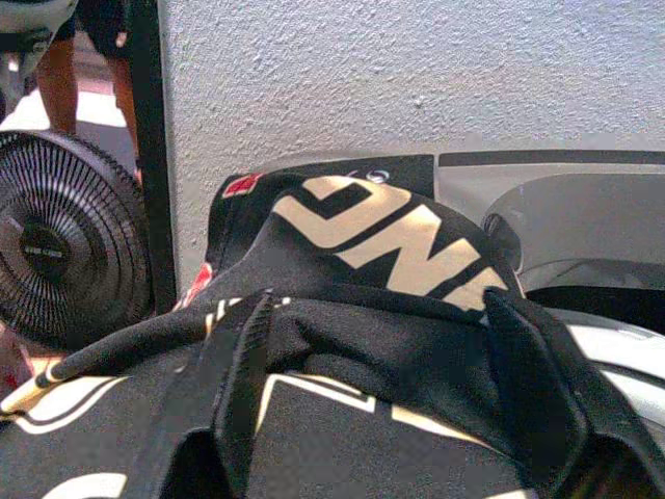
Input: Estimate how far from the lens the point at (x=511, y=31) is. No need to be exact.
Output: around 34 cm
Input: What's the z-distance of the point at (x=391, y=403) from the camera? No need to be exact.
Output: around 10 cm
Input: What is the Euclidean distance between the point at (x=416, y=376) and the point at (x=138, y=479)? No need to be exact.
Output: around 6 cm
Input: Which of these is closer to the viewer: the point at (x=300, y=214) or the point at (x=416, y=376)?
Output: the point at (x=416, y=376)
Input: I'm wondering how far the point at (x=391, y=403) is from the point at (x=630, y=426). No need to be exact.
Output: around 5 cm
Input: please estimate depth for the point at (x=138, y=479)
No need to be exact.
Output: around 6 cm
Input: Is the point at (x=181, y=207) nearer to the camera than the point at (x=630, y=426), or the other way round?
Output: the point at (x=630, y=426)
